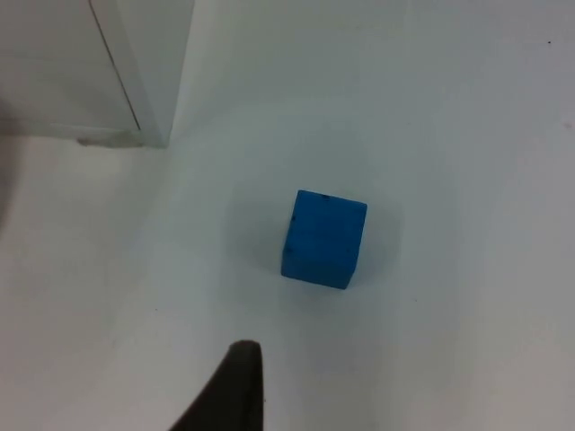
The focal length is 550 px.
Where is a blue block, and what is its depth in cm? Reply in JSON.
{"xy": [323, 237], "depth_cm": 36.9}
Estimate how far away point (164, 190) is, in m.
0.437
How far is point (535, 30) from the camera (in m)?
0.525
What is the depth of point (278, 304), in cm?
40.2
